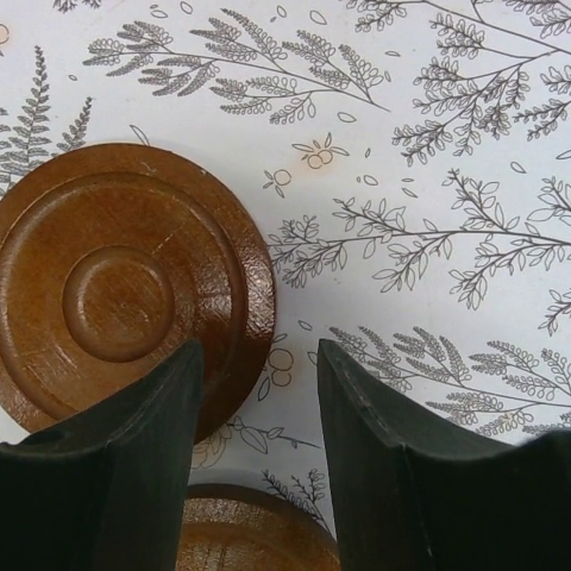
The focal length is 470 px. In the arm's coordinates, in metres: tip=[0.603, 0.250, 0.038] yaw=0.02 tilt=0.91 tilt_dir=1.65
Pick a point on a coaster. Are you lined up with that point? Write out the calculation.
Coaster: at (118, 255)
Where the gripper would land, going straight down: (261, 348)
Gap right in the image ~ -0.049 m
Gap up in the image ~ 0.032 m
Image right, in the arm's axes = (cos(yaw), sin(yaw)) = (cos(0.02), sin(0.02)) = (1.000, 0.020)
Image up, in the arm's axes = (-sin(yaw), cos(yaw)) = (-0.020, 1.000)
Move = gap right * image right + gap up * image up = -0.049 * (1.000, 0.020) + 0.032 * (-0.020, 1.000) = (-0.050, 0.031) m
Target = tip + move = (0.603, 0.250) + (-0.050, 0.031) = (0.553, 0.281) m
Distance to move = sqrt((-0.050)**2 + 0.031**2) = 0.059 m
Lined up (within 0.02 m)? 0.059 >= 0.02, so no
